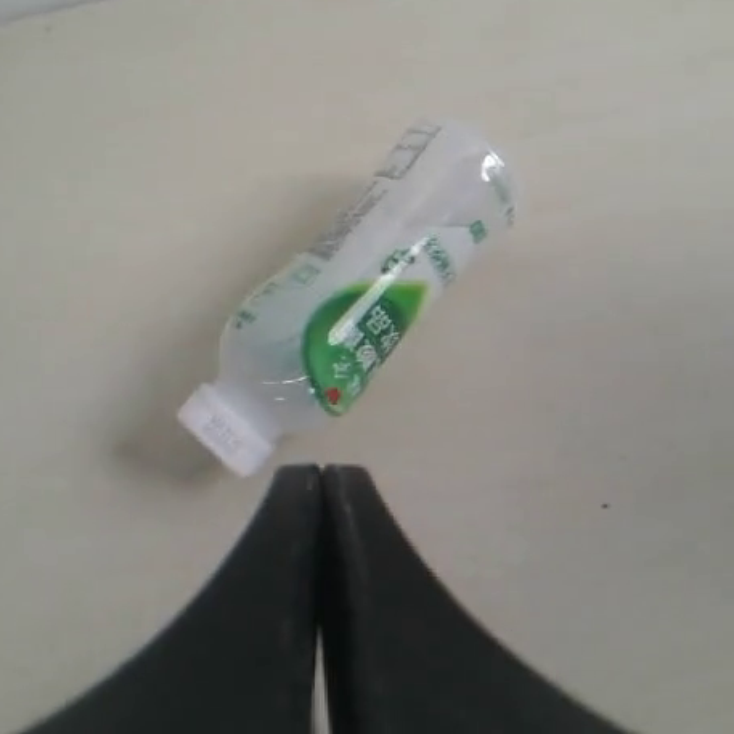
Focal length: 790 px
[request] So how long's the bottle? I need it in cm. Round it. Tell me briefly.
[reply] About 17cm.
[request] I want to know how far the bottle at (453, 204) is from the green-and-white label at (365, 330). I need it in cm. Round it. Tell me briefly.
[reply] Roughly 7cm.
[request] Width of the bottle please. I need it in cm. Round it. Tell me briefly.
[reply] Roughly 6cm.
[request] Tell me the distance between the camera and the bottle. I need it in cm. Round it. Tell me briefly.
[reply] 33cm.
